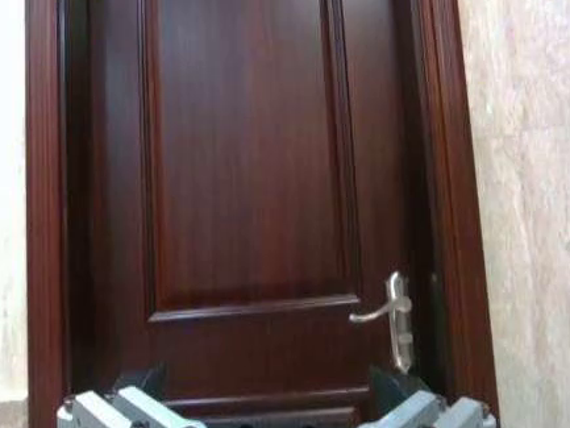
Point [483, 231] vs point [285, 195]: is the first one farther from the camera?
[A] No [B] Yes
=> A
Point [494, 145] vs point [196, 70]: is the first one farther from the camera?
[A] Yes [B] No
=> B
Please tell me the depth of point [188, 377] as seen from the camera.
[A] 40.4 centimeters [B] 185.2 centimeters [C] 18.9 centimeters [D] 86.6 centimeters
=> D
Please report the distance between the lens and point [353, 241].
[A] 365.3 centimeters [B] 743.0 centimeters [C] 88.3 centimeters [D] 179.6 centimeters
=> C
